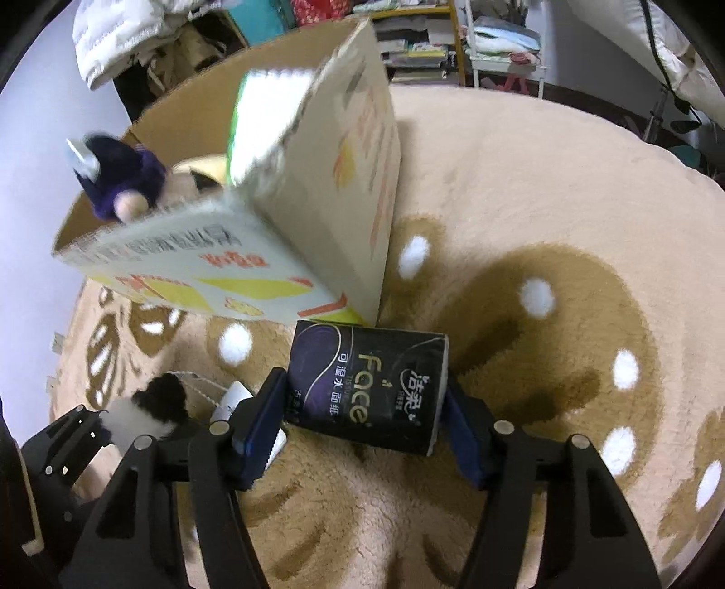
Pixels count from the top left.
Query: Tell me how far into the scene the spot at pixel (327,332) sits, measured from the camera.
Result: 11.4 cm.
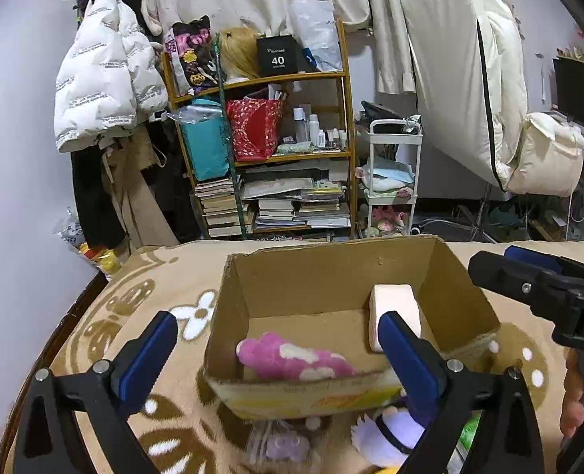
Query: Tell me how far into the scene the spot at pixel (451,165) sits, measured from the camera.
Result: 114.6 cm.
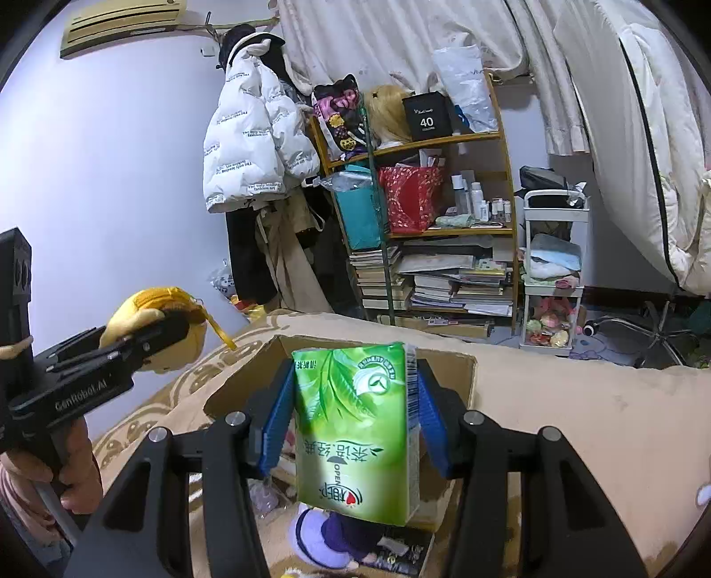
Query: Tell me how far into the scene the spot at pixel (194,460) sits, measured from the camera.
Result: 6.0 cm.
